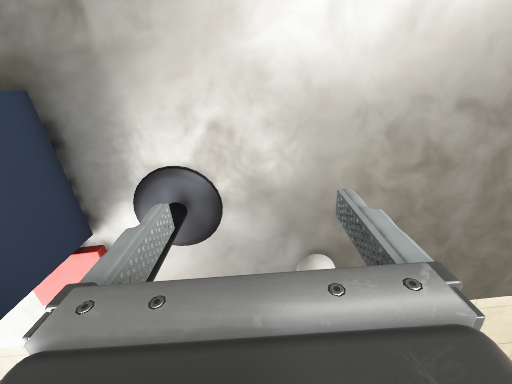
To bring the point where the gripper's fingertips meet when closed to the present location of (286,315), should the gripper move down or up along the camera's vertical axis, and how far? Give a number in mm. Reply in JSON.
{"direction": "down", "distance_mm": 19}

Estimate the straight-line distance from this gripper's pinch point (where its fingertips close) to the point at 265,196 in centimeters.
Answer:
21.1

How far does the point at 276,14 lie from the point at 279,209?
25.6 centimetres

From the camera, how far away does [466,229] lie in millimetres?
403

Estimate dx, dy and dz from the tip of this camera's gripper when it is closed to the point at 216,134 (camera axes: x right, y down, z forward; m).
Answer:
(-0.053, -0.091, 0.172)

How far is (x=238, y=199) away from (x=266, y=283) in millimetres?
306

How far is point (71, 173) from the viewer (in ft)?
1.163

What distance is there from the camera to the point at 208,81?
0.309 m

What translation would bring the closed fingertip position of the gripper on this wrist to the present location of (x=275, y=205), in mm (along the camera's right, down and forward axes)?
(32, 9, 217)

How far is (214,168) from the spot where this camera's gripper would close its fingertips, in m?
0.206

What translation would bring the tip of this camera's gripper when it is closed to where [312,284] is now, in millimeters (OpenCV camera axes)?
(18, 15, -94)

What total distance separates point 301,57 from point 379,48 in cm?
9.6

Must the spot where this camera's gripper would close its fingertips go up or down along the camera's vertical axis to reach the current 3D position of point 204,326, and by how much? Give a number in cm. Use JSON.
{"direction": "down", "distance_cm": 2.2}

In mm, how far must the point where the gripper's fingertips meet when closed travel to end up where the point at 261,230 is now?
240

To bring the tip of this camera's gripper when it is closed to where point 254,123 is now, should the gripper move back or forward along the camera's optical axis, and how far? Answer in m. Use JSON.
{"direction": "forward", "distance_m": 0.167}

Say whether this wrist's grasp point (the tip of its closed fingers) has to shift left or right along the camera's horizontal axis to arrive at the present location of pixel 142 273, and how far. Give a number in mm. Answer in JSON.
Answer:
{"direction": "left", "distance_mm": 54}

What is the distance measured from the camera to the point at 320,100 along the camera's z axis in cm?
32.0

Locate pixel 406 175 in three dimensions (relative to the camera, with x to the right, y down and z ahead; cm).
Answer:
(22.6, -2.5, 36.4)

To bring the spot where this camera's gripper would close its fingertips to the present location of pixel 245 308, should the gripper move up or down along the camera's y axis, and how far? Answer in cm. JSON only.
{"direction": "down", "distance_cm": 1.9}

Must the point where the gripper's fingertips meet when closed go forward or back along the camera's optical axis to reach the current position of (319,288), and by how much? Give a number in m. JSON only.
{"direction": "back", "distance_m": 0.095}
